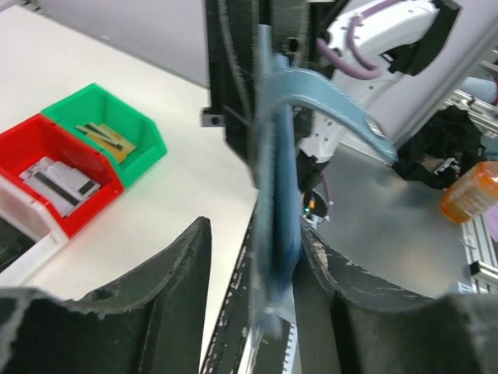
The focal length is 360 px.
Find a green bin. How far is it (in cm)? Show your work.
Pixel: (92, 105)
Edges: (72, 95), (151, 165)
Span in the image = √((151 - 72)² + (165 - 95)²) = 106 px
True span ≈ 18.2 cm
Depth = focal length · true span / span in the image = 360 · 18.2 / 106 = 61.8 cm
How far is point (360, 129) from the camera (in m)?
0.118
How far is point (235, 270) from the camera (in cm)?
60.8
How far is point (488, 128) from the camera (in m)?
1.270
